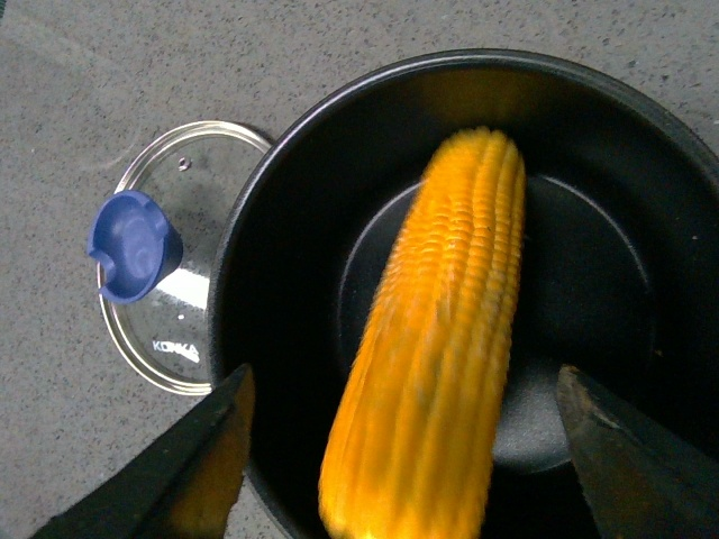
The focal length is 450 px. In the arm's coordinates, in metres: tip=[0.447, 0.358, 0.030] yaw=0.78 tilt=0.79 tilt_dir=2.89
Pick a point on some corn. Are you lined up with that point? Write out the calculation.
Corn: pixel (406, 472)
Where the gripper would land if it went straight down: (449, 364)
Error right in the picture ≈ -0.010 m
Error up in the picture ≈ -0.032 m
Picture right, in the arm's axes = (cos(yaw), sin(yaw)) = (cos(0.78), sin(0.78)) = (0.711, 0.703)
Picture up, in the arm's axes = (-sin(yaw), cos(yaw)) = (-0.703, 0.711)
Move = error right × picture right + error up × picture up = -0.010 × (0.711, 0.703) + (-0.032) × (-0.703, 0.711) = (0.015, -0.030) m
New position = tip + move = (0.447, 0.358) + (0.015, -0.030) = (0.462, 0.328) m
Distance to move = √(0.015² + (-0.030)²) = 0.034 m
Lined up (within 0.02 m)? 0.034 ≥ 0.02, so no
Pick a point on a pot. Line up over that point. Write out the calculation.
Pot: pixel (620, 291)
Where the gripper would land if it went straight down: (449, 364)
Error right in the picture ≈ 0.053 m
Error up in the picture ≈ 0.028 m
Picture right, in the arm's axes = (cos(yaw), sin(yaw)) = (cos(0.78), sin(0.78)) = (0.711, 0.703)
Picture up, in the arm's axes = (-sin(yaw), cos(yaw)) = (-0.703, 0.711)
Move = error right × picture right + error up × picture up = 0.053 × (0.711, 0.703) + 0.028 × (-0.703, 0.711) = (0.018, 0.057) m
New position = tip + move = (0.447, 0.358) + (0.018, 0.057) = (0.465, 0.415) m
Distance to move = √(0.018² + 0.057²) = 0.060 m
Already lined up (within 0.02 m)? 0.060 ≥ 0.02, so no
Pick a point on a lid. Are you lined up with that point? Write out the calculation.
Lid: pixel (181, 188)
Where the gripper would land if it went straight down: (449, 364)
Error right in the picture ≈ -0.191 m
Error up in the picture ≈ 0.102 m
Picture right, in the arm's axes = (cos(yaw), sin(yaw)) = (cos(0.78), sin(0.78)) = (0.711, 0.703)
Picture up, in the arm's axes = (-sin(yaw), cos(yaw)) = (-0.703, 0.711)
Move = error right × picture right + error up × picture up = -0.191 × (0.711, 0.703) + 0.102 × (-0.703, 0.711) = (-0.208, -0.062) m
New position = tip + move = (0.447, 0.358) + (-0.208, -0.062) = (0.239, 0.296) m
Distance to move = √((-0.208)² + (-0.062)²) = 0.217 m
Lined up (within 0.02 m)? 0.217 ≥ 0.02, so no
